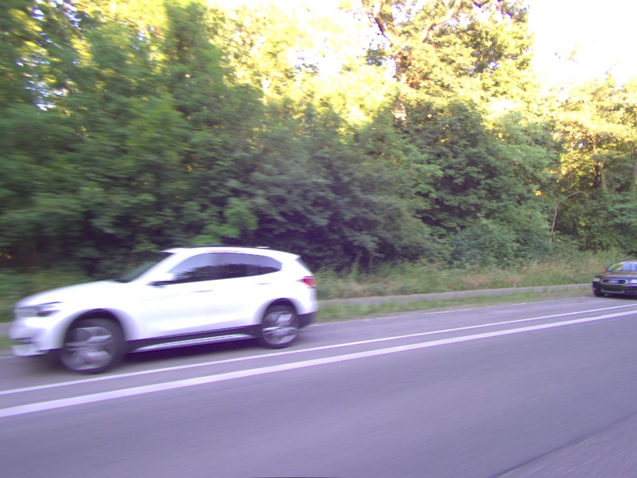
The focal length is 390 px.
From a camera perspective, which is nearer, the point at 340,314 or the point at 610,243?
the point at 340,314

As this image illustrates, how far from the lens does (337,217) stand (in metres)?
15.6

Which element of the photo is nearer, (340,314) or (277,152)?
(340,314)

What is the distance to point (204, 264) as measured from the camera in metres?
5.76

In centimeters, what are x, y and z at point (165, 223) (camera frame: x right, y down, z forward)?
(-492, -49, 1234)

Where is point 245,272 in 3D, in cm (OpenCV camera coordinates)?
(-112, 50, 598)

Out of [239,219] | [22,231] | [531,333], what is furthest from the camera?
[239,219]

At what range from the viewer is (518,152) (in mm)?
22447

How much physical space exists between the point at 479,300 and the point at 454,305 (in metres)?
1.50

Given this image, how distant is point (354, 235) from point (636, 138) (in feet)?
97.2

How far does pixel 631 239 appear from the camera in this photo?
33007 millimetres

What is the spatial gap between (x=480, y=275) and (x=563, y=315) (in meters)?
9.26

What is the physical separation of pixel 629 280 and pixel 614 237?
73.5 feet

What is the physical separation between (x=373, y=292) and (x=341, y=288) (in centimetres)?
152

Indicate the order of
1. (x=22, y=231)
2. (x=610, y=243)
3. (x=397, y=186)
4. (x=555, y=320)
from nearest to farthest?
1. (x=555, y=320)
2. (x=22, y=231)
3. (x=397, y=186)
4. (x=610, y=243)

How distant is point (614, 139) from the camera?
34733mm

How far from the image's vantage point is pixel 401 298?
40.7 ft

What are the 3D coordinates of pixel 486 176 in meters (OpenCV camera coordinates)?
(9.29, -3.33, 22.29)

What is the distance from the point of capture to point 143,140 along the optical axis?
1075 cm

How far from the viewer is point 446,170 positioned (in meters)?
21.6

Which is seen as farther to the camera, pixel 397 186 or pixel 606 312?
pixel 397 186

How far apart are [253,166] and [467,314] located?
27.2 ft

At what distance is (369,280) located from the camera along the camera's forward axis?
16603 millimetres
